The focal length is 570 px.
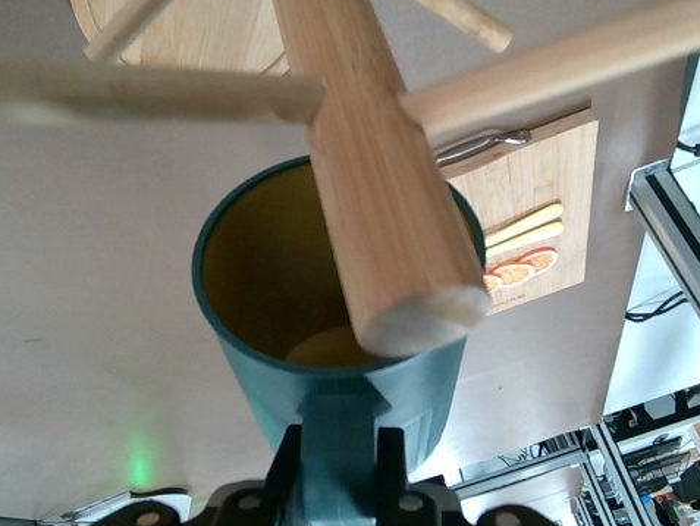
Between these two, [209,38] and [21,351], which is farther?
[21,351]

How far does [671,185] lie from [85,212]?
0.565 meters

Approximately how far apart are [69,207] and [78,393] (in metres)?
0.357

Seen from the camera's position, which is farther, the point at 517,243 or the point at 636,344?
the point at 636,344

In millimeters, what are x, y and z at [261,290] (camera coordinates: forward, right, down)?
(204, -31, 10)

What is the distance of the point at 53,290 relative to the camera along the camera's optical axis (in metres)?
0.546

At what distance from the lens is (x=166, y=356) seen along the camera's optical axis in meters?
0.704

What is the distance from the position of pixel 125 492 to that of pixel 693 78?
3.777 ft

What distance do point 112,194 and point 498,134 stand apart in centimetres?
32.7

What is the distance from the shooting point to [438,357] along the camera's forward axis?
149 mm

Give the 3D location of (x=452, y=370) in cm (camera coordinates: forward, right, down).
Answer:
(16.8, 3.1, 3.2)

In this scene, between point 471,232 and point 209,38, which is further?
point 209,38

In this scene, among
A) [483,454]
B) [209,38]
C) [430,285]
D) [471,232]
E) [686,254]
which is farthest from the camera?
[483,454]

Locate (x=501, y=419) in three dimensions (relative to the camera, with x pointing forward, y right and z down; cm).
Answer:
(134.4, 36.3, 37.5)

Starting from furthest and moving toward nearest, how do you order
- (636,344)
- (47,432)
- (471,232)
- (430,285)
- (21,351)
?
(636,344) → (47,432) → (21,351) → (471,232) → (430,285)

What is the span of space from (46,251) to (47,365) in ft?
0.712

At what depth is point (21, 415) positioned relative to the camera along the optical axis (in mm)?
743

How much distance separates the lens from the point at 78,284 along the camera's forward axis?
1.797 ft

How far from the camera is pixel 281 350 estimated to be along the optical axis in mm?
224

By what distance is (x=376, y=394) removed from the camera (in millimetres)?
148

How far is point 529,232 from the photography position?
61.3 cm

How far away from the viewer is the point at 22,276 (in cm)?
52.2
